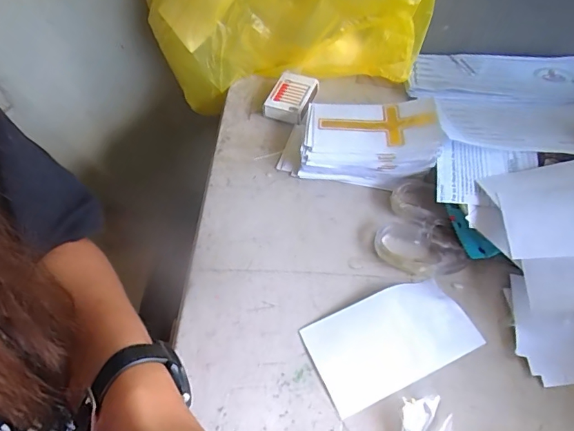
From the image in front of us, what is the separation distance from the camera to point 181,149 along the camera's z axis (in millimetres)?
744

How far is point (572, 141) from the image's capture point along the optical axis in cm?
36.8

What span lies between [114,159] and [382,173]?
0.56 meters

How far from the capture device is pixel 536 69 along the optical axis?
46.7 centimetres

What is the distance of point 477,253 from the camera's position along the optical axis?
0.32 m

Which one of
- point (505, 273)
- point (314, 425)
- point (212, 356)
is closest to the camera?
point (314, 425)

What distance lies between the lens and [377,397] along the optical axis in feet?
0.90

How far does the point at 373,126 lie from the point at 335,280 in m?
0.14

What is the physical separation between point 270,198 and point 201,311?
11.4cm

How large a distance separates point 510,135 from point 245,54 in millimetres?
255

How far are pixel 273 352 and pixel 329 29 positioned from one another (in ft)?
0.98

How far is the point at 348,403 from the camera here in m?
0.27

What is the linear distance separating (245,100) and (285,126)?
57 millimetres

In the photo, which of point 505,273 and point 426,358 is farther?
point 505,273

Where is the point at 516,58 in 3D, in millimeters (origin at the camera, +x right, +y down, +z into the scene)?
(250, -171, 486)

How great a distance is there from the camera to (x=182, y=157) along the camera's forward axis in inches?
29.64

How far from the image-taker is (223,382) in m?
0.28

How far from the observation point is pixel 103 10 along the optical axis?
545 mm

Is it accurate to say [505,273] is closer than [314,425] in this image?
No

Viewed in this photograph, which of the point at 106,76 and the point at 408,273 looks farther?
the point at 106,76

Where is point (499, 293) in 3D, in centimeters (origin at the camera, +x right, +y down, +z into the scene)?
(15.1, 5.6, 31.6)

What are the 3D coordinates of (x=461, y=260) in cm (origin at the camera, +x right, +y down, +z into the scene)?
(12.6, 3.2, 32.2)

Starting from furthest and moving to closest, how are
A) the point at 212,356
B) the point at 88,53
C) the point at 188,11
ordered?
the point at 88,53 → the point at 188,11 → the point at 212,356
